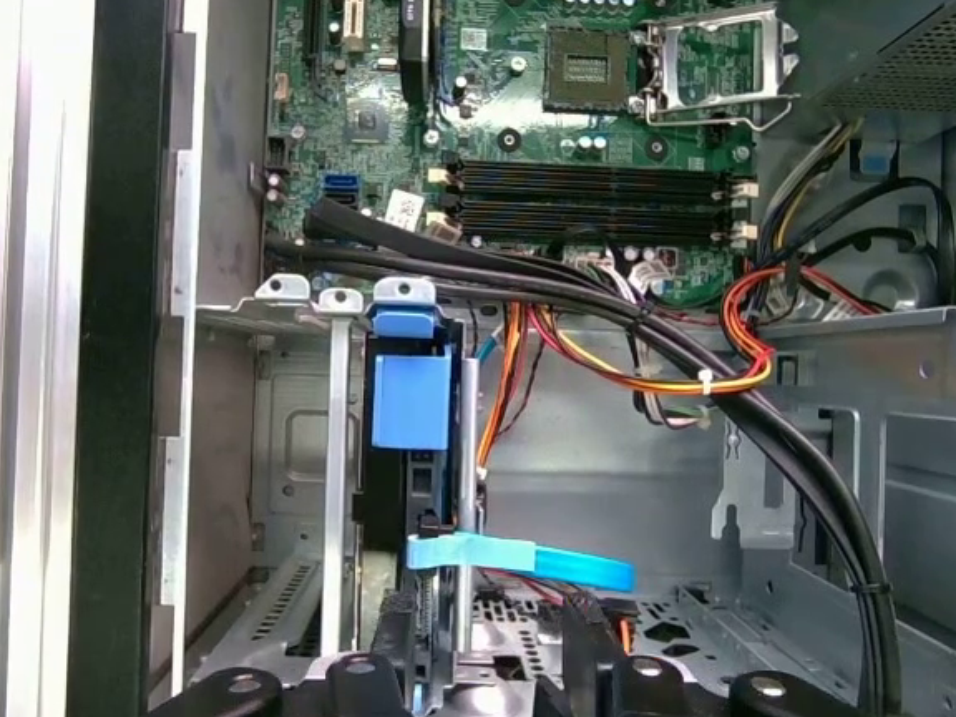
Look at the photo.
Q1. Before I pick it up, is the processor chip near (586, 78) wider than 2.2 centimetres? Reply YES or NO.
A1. YES.

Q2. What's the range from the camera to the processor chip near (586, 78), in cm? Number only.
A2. 33.0

